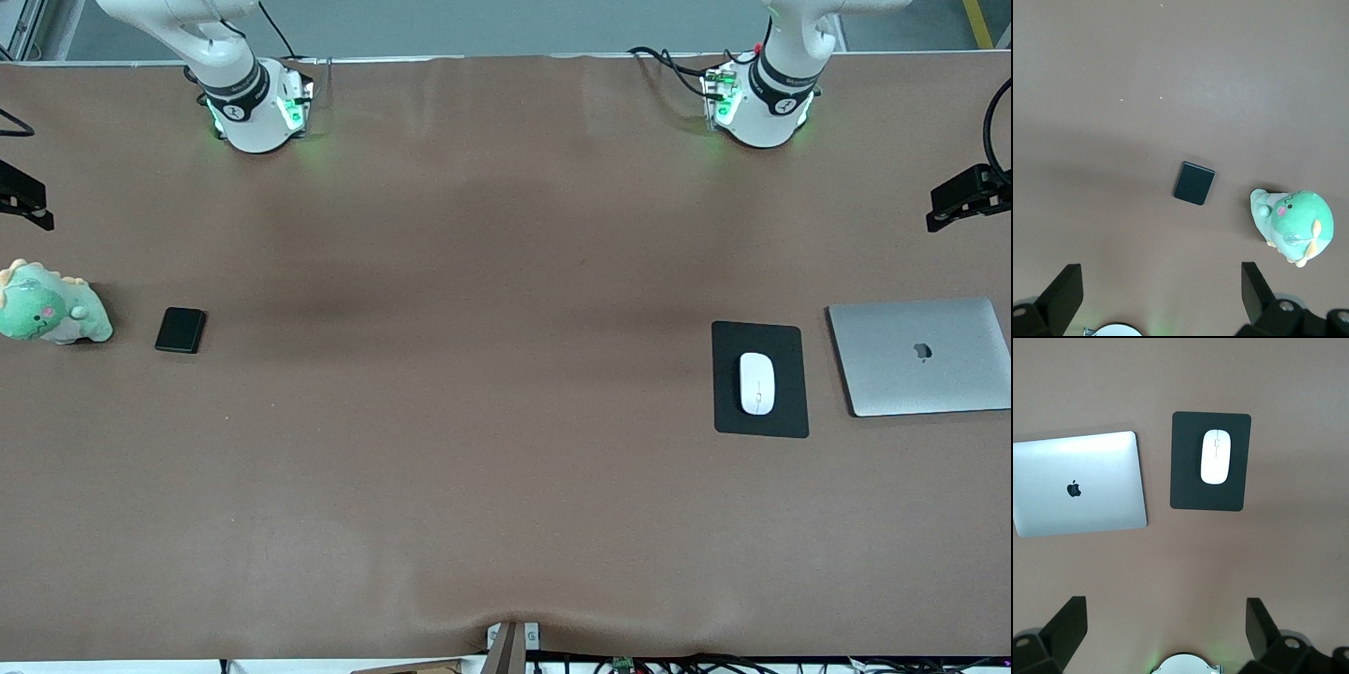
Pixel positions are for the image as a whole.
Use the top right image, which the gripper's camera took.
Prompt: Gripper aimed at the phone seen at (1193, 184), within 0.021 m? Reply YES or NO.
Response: NO

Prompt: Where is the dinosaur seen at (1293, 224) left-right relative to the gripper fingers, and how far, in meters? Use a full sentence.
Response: To line the gripper up with the dinosaur seen at (1293, 224), it needs to move 0.20 m right.

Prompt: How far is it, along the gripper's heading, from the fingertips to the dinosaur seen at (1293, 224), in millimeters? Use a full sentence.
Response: Along the tool axis, the dinosaur seen at (1293, 224) sits beyond the tool tip by 280 mm.

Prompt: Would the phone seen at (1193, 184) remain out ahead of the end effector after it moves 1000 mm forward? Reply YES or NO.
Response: NO

